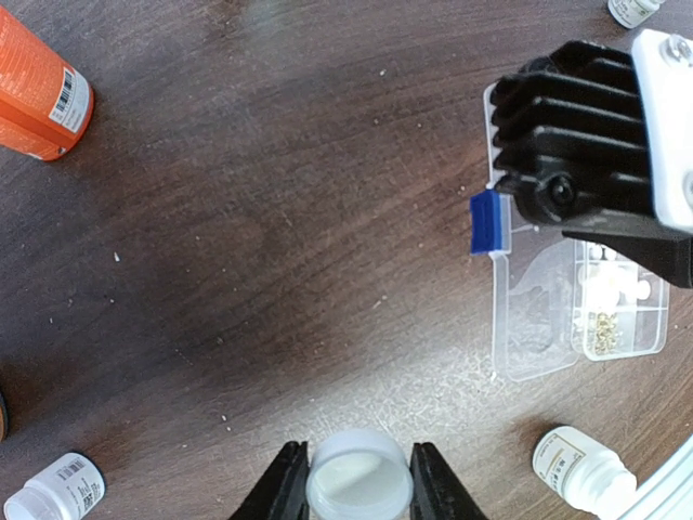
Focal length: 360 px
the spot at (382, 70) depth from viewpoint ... 16.5cm
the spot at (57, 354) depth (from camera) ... 14.8cm
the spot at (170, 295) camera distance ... 15.5cm
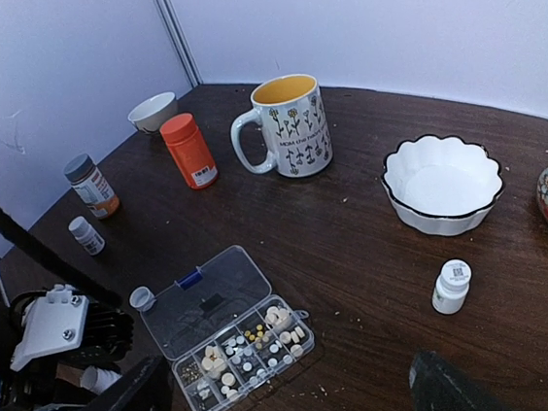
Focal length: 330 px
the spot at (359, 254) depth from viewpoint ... 33.7cm
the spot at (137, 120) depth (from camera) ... 63.7cm
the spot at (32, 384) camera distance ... 15.9cm
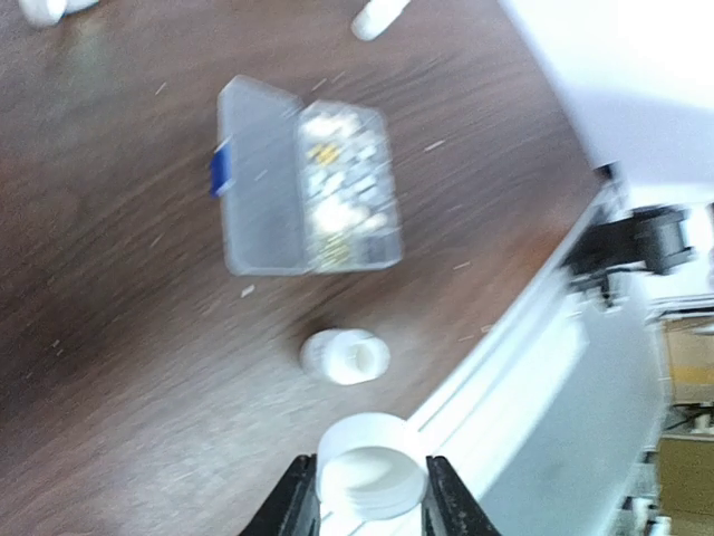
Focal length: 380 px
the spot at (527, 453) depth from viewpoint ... 35.7cm
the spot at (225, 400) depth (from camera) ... 22.2cm
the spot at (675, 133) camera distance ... 45.1cm
